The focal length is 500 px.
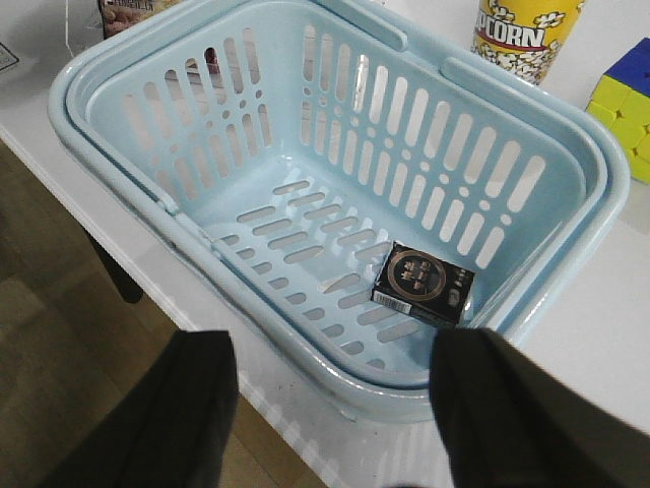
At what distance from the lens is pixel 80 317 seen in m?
1.271

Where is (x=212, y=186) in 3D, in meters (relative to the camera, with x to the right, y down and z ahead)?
(-0.103, -0.043, 0.471)

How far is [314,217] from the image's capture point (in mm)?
480

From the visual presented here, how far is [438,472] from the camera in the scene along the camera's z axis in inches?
14.23

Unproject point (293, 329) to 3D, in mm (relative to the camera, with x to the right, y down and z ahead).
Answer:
(-13, 44, 224)

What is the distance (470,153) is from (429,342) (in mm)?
156

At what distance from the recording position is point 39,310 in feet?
4.211

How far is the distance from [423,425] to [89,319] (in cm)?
111.0

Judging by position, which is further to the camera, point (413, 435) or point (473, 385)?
point (413, 435)

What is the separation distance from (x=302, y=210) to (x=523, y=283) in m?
0.274

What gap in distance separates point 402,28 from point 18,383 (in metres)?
1.229

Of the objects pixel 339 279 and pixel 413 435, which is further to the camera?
pixel 339 279

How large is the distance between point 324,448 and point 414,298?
5.22 inches

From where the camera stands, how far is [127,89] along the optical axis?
348mm

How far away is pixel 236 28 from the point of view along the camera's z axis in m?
0.393

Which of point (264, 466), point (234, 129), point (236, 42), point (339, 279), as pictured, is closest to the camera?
point (236, 42)

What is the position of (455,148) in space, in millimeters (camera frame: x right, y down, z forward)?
(99, -61, 370)

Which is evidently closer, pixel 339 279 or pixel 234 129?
pixel 339 279

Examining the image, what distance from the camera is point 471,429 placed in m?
0.086

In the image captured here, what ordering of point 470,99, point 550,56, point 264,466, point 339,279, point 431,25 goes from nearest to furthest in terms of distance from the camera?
point 470,99 → point 339,279 → point 550,56 → point 431,25 → point 264,466

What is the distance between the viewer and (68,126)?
294 mm

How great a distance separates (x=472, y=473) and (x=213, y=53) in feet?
1.304

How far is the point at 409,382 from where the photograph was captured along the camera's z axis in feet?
0.691
